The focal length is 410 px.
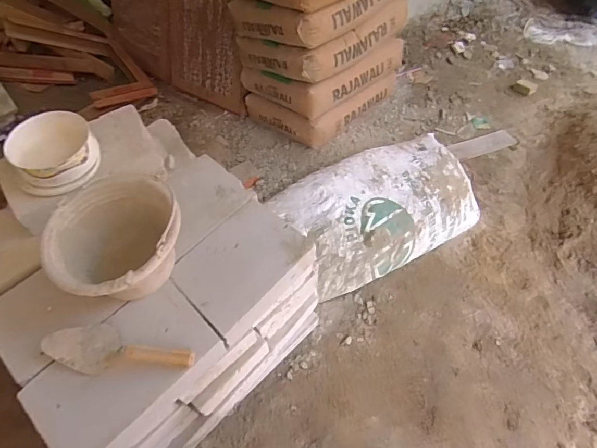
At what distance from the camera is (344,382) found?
1224 mm

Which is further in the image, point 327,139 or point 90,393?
point 327,139

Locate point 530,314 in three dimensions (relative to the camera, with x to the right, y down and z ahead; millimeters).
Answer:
(757, 295, 1345)

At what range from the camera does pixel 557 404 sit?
46.66 inches

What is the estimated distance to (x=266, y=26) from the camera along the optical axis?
1378 mm

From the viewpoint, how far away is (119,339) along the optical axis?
80.5cm

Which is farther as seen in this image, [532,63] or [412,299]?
[532,63]

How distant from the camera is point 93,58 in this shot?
91.91 inches

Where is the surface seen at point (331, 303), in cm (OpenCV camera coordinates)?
(11.1, 26.9, 138.4)

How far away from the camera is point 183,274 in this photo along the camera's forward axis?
89.6 centimetres

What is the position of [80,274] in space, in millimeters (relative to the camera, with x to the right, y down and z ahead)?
(-427, 100, 806)

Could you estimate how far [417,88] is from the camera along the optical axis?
2.14 m

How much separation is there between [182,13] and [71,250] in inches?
60.57

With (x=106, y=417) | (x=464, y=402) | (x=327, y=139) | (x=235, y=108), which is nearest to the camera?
(x=106, y=417)

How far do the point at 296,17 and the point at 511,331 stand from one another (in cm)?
119.8

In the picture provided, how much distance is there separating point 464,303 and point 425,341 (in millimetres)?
203

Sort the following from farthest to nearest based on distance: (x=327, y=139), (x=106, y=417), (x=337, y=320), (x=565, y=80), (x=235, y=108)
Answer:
(x=565, y=80)
(x=235, y=108)
(x=327, y=139)
(x=337, y=320)
(x=106, y=417)

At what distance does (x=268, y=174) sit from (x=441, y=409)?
1.03 m

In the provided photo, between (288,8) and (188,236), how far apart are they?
79.2 cm

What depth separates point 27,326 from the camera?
0.84 m

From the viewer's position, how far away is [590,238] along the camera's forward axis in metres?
1.39

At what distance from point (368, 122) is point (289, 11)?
69.0 cm

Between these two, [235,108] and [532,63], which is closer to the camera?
[235,108]
